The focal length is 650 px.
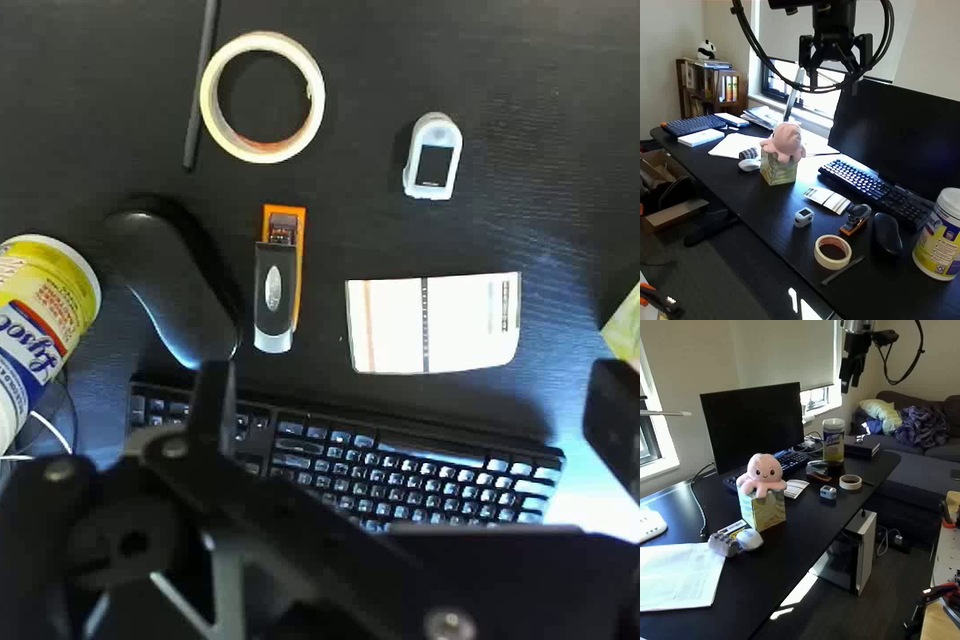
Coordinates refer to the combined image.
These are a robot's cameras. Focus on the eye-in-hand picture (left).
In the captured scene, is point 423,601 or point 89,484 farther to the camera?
point 89,484

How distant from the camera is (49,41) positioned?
1.621 ft

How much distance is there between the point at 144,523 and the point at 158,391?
534 millimetres

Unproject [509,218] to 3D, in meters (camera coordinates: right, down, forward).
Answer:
(0.159, -0.086, 0.555)

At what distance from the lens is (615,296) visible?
1.931 feet

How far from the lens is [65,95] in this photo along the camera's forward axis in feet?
1.689

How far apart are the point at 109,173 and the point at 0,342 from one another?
0.576ft

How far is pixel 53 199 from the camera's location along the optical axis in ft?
1.837

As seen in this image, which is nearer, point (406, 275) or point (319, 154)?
point (319, 154)

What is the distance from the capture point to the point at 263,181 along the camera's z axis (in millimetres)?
545

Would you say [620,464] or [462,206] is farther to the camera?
[462,206]

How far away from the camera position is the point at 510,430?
0.668 metres

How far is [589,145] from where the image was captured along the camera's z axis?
523 mm

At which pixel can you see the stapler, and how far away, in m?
[276, 283], 0.502 m

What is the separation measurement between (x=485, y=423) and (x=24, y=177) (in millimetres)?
491

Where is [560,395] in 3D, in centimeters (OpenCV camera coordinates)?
(23.2, 7.3, 64.3)

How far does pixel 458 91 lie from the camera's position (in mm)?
504

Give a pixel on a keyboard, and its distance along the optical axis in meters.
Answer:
(394,471), 0.659 meters

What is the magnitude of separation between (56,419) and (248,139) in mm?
369

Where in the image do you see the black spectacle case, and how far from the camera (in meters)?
(170, 280), 0.548 meters
